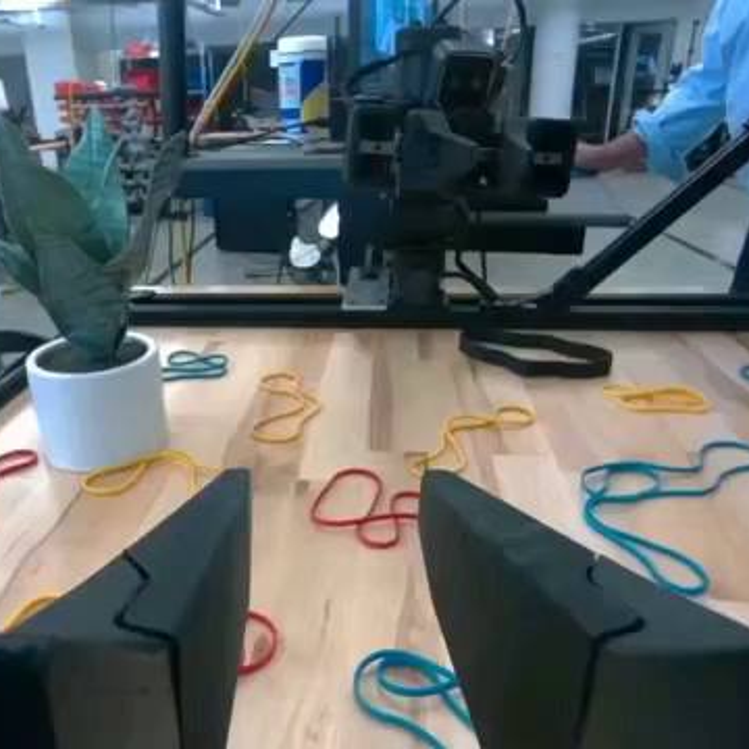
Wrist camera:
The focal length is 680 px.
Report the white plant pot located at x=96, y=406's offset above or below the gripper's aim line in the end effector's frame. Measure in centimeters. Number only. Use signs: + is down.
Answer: 12.1
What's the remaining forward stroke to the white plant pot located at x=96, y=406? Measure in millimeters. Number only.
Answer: 336
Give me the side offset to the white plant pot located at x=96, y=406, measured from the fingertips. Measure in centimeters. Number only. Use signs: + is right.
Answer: -13.6
